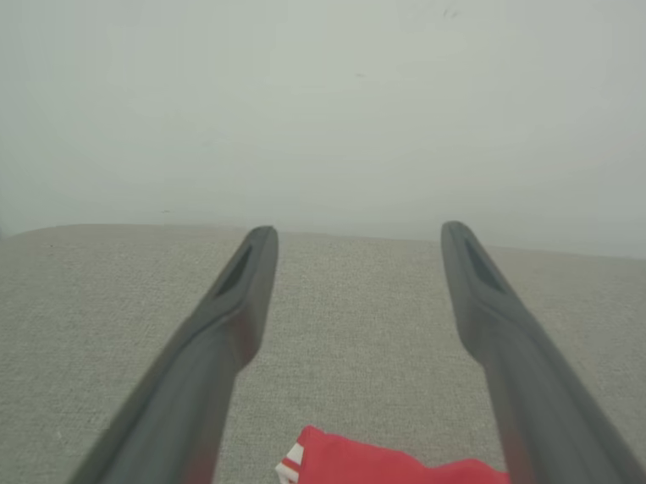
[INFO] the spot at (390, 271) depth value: 0.42 m.
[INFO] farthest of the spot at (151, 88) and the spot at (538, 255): The spot at (151, 88).
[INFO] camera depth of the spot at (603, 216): 0.63 m.
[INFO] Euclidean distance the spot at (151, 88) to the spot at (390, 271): 0.42 m.
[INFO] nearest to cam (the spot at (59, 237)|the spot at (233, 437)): The spot at (233, 437).
